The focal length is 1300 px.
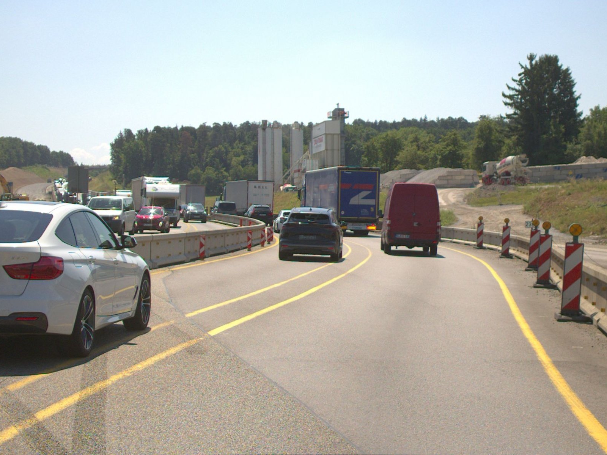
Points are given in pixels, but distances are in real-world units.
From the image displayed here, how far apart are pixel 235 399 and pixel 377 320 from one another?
8.11 metres

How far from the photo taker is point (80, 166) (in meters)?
78.9

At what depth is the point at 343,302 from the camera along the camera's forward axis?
21.4 metres

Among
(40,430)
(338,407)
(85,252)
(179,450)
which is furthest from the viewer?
(85,252)

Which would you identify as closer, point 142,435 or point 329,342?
point 142,435

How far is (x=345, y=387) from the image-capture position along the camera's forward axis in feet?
35.9

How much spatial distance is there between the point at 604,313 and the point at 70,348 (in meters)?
10.1

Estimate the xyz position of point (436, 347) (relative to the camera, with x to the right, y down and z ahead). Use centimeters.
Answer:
(151, 135, 1476)

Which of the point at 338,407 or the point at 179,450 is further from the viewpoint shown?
the point at 338,407

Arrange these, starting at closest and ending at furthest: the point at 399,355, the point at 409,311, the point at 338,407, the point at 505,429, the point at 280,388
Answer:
1. the point at 505,429
2. the point at 338,407
3. the point at 280,388
4. the point at 399,355
5. the point at 409,311

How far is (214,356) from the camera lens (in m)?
12.8

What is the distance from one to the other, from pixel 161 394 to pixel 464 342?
6220 mm

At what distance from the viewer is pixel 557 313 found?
21029mm

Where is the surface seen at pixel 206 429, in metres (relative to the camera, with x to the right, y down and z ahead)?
(-0.65, 1.35, 8.75)

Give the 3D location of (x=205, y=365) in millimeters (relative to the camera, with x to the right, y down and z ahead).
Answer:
(-911, 1284, 12147)

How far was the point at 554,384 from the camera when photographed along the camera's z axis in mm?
11948

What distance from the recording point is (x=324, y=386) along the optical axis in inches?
435

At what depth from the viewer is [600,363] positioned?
544 inches

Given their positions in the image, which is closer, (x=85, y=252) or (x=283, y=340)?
(x=85, y=252)

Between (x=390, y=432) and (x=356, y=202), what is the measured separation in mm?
68229

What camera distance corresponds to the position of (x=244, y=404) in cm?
1003

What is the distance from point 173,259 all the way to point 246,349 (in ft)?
59.7

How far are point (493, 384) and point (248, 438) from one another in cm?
379
